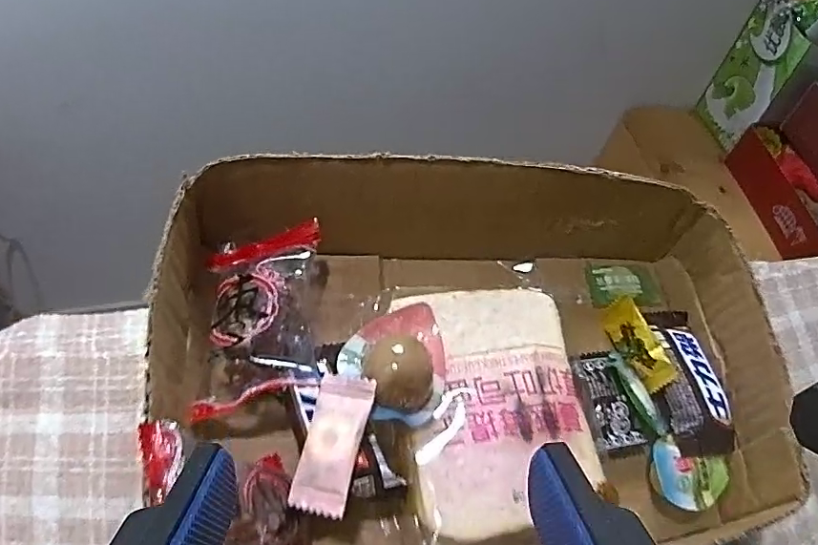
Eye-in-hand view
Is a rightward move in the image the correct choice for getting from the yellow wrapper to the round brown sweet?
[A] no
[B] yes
A
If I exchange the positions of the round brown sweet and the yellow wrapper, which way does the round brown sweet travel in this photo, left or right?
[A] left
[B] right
B
